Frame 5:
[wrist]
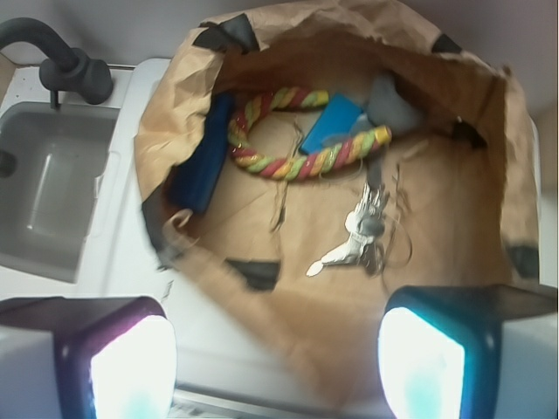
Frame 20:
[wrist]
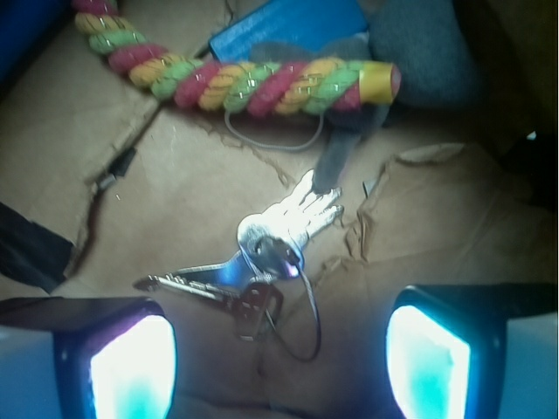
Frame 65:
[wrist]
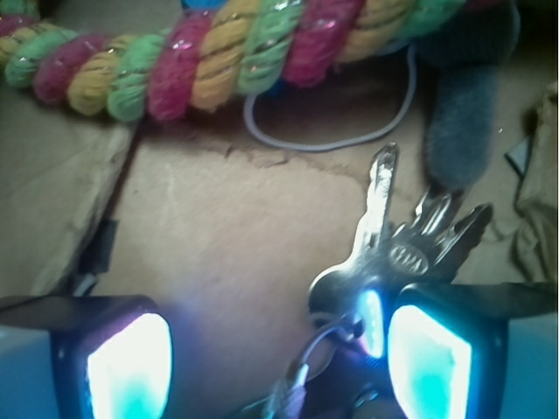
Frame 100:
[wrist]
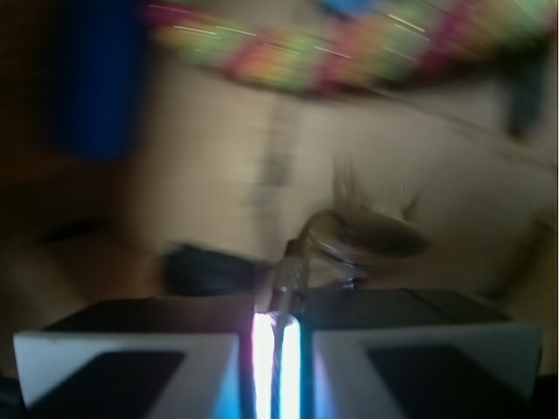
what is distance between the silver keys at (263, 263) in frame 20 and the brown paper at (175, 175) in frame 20 Roughly 5.5 centimeters.
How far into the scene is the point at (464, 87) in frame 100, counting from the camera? Roughly 9.6 centimeters.
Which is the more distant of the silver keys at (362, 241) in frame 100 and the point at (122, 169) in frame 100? The point at (122, 169) in frame 100.
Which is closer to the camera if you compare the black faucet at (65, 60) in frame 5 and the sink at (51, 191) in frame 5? The black faucet.
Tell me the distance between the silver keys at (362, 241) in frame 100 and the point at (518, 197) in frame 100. Roughly 5.9 centimeters.
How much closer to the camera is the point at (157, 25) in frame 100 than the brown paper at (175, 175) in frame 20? 2.3 centimeters.
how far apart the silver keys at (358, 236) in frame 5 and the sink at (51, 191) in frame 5 Roughly 37.2 centimeters.
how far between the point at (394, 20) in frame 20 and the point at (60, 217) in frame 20 Roughly 14.8 centimeters.
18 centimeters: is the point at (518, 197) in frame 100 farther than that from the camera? No.
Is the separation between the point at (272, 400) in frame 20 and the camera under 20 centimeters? Yes.
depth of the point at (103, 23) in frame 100 Roughly 10.0 centimeters.
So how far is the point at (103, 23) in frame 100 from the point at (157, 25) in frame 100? Roughly 2.0 centimeters.
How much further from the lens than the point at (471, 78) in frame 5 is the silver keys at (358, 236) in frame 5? Roughly 8.8 centimeters.
